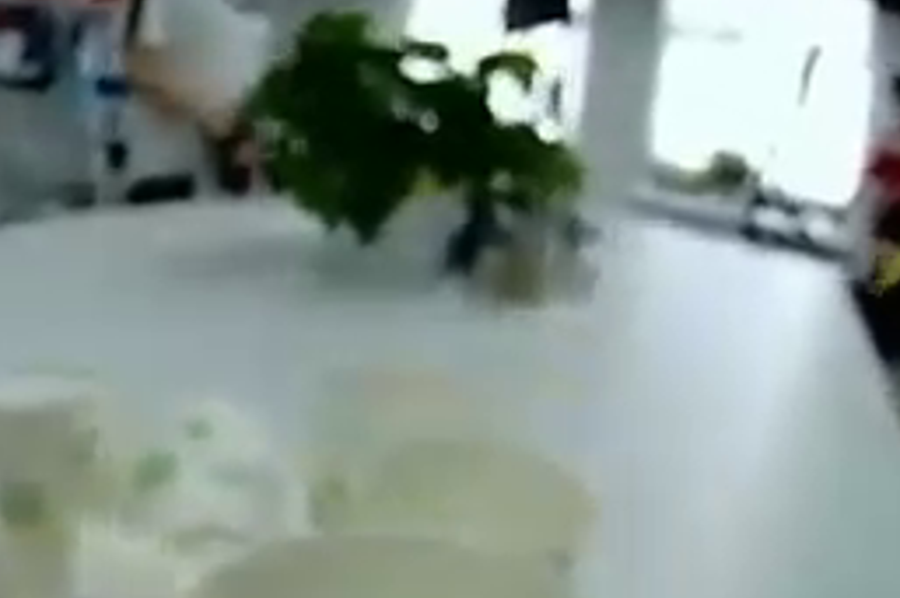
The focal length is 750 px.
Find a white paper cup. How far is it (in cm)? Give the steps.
Location: (485, 494)
Edge pixels: (362, 475), (593, 516)
Size in pixels = sqrt((593 - 362)**2 + (516 - 475)**2) = 235 px
Physical size ~ 6.9 cm
Distance from the camera = focal length * physical size / size in pixels = 750 * 6.9 / 235 = 22.0 cm
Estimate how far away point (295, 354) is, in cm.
57.1
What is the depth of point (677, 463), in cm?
44.2
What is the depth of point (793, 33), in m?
3.820
